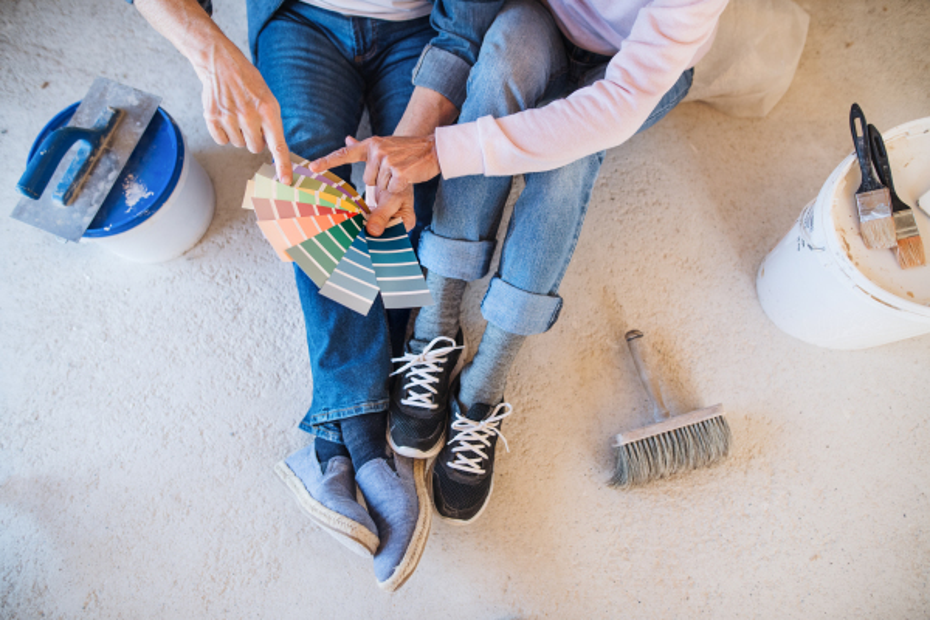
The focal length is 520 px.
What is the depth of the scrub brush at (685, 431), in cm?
87.6
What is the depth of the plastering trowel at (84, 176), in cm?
81.2
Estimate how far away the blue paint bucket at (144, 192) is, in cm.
85.9
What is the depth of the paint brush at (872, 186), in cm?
77.5
